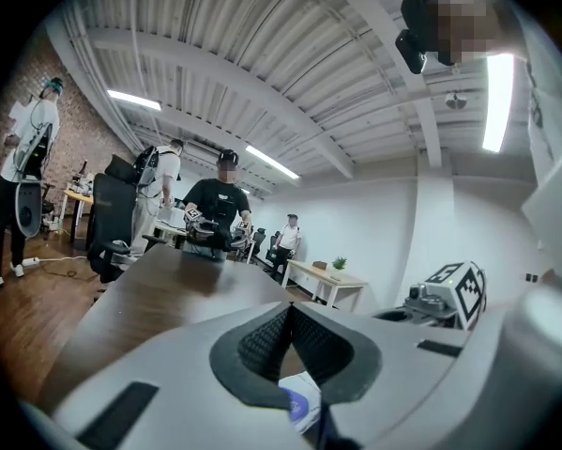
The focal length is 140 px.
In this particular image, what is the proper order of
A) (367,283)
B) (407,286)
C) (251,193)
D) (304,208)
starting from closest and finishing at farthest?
(407,286) → (367,283) → (304,208) → (251,193)

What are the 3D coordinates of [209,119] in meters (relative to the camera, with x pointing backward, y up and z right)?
(-2.471, 2.232, -1.526)

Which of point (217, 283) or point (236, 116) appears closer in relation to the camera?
point (217, 283)

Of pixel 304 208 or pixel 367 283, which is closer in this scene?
pixel 367 283

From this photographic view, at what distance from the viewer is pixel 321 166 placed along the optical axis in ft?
10.442

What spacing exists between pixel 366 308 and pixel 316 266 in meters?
1.087

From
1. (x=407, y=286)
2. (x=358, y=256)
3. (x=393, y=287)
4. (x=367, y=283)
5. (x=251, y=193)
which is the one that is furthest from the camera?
(x=251, y=193)

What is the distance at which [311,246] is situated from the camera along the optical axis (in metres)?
3.115

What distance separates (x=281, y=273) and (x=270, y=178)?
122.27 inches

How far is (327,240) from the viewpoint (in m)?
2.828

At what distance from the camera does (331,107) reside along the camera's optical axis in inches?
63.53

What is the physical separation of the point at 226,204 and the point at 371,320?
1.171 metres

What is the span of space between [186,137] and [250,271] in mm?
4256

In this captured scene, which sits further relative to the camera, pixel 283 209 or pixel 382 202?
pixel 283 209

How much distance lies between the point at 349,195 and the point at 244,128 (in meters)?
2.562

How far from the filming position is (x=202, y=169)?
190.37 inches

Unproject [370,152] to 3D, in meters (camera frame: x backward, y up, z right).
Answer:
(-2.151, 1.331, 1.596)

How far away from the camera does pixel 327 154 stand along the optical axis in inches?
87.72

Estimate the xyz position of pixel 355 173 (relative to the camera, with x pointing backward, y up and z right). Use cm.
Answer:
(-264.1, 108.6, 152.5)

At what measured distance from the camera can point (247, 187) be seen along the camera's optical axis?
515.7 centimetres

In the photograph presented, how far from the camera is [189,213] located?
0.772 meters

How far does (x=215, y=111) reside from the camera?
2.204m

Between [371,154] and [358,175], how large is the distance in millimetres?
483
